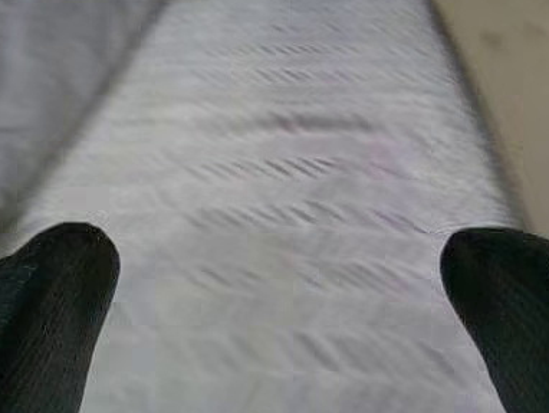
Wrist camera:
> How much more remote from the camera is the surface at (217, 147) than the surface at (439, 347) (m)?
0.189 m
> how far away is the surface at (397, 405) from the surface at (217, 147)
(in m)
0.311 m
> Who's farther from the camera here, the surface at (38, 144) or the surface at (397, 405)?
The surface at (38, 144)
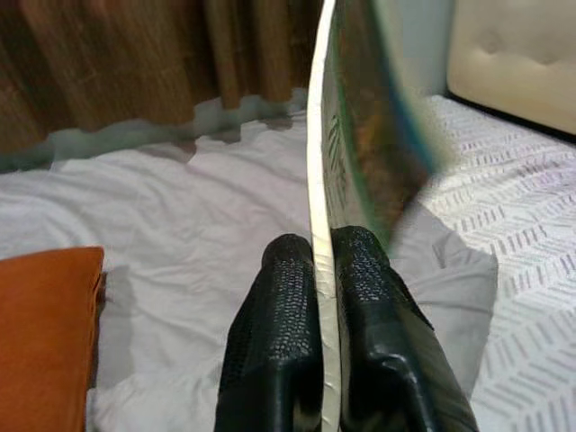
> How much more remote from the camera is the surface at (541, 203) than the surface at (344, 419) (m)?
0.562 m
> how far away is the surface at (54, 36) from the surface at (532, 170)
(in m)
1.019 m
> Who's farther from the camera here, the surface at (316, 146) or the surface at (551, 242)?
The surface at (551, 242)
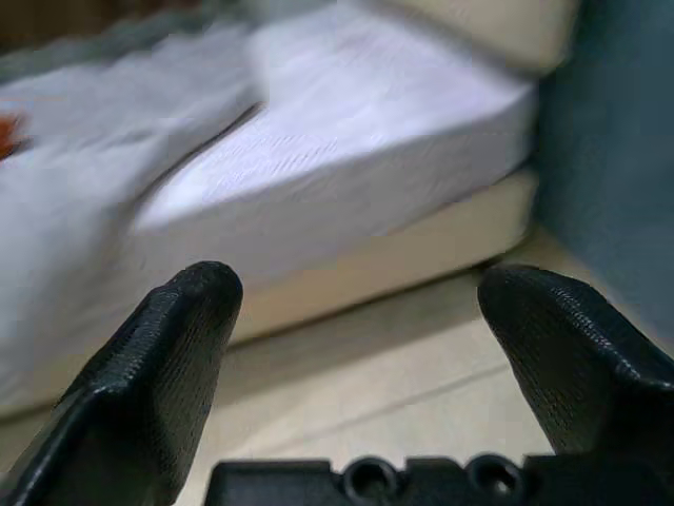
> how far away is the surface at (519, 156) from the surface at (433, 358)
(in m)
0.433 m
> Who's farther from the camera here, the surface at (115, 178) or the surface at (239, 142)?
The surface at (239, 142)
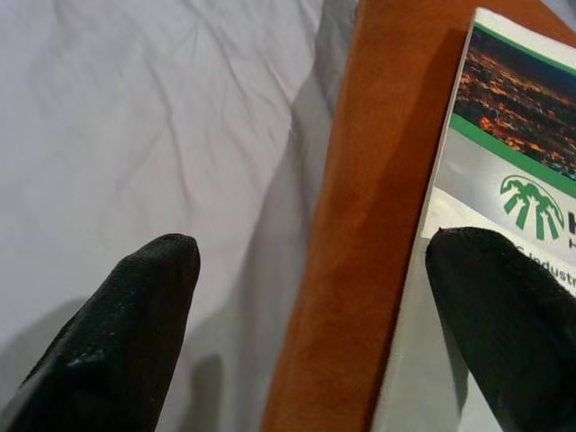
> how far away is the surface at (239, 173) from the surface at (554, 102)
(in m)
0.167 m
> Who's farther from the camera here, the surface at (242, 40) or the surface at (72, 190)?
The surface at (242, 40)
